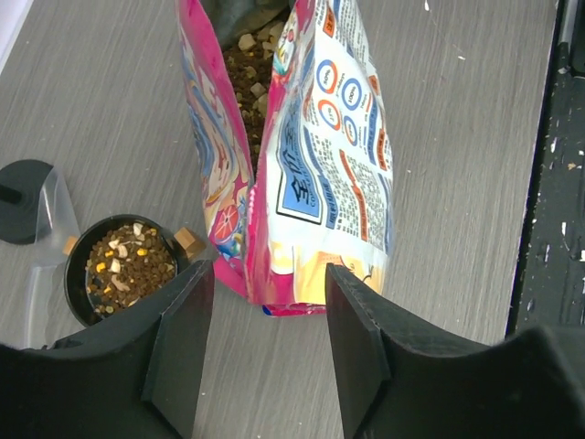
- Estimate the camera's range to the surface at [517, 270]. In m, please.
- 0.430 m
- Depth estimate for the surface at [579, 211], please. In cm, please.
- 43.3 cm
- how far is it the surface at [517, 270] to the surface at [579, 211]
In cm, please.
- 9.2 cm
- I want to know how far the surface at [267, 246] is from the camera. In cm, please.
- 18.5 cm
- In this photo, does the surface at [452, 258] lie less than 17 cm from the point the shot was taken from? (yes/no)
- no
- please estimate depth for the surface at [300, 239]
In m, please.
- 0.202 m
